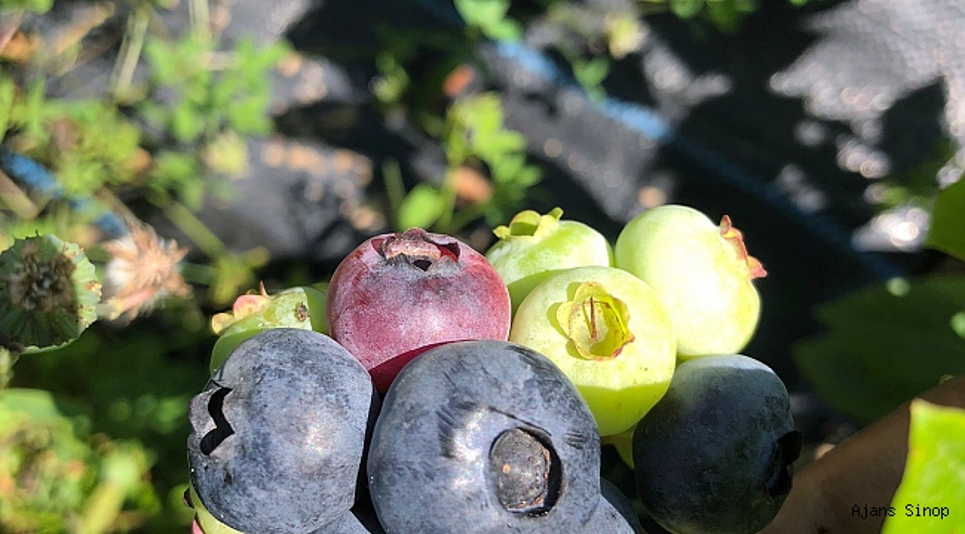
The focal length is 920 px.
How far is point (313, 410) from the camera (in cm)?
6.1
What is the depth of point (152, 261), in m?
0.088
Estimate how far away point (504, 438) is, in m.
0.059
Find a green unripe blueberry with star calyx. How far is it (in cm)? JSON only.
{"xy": [602, 340], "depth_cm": 6.9}
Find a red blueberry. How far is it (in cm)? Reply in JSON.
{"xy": [413, 300], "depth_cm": 6.6}
